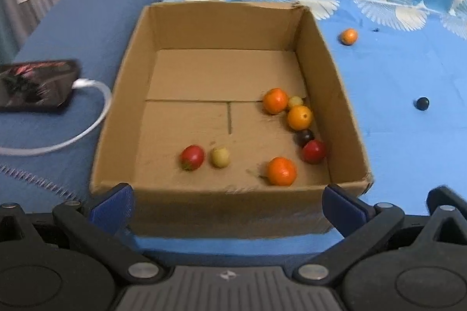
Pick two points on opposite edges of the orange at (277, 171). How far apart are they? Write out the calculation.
Physical size ≈ 3.7 cm
Edge pixels: (267, 171), (296, 171)
Size in the image = 296 − 267 = 29 px
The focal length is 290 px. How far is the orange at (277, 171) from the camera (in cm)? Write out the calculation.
Distance from the camera = focal length × physical size ÷ size in the image = 290 × 3.7 ÷ 29 = 37.0 cm
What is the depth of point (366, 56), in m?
0.58
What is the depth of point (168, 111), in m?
0.45
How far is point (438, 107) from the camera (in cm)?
49.1
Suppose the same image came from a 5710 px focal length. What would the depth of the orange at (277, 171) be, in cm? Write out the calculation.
Distance from the camera = focal length × physical size ÷ size in the image = 5710 × 3.7 ÷ 29 = 728.5 cm
